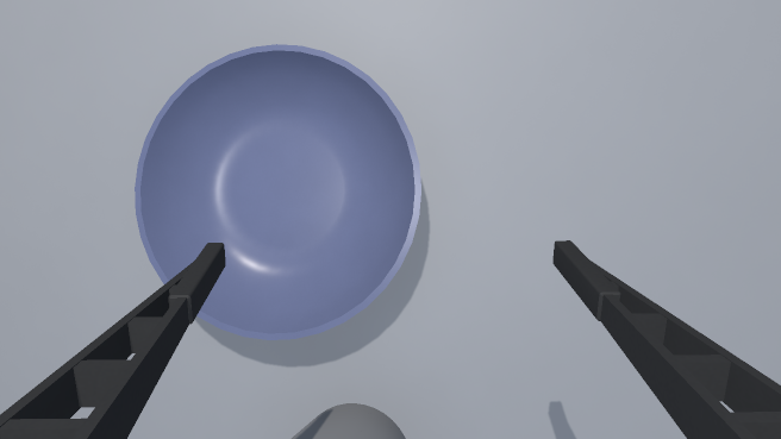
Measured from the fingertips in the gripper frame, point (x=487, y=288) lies 0.053 metres to the right, 0.065 metres down and 0.101 metres forward.
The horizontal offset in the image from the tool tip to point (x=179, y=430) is 0.104 metres to the left.
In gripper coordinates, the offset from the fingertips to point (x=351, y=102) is 0.013 metres to the left, 0.024 metres up and 0.125 metres forward.
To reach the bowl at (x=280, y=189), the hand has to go left.
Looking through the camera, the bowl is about 0.275 metres away.
